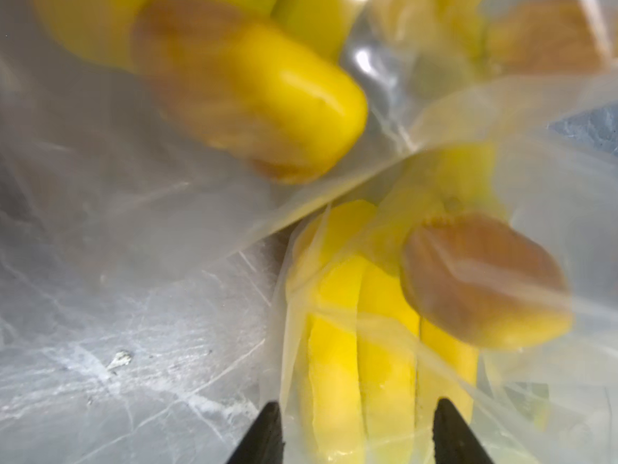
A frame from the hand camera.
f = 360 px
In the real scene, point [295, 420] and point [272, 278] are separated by 6.1 centimetres, point to point.
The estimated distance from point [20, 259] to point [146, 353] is 5.4 centimetres.
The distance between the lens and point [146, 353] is 16.0 centimetres.
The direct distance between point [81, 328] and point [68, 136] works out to 6.5 centimetres.
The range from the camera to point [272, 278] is 18.3 centimetres.
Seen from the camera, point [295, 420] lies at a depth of 16.5 centimetres.
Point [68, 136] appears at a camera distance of 13.3 centimetres.
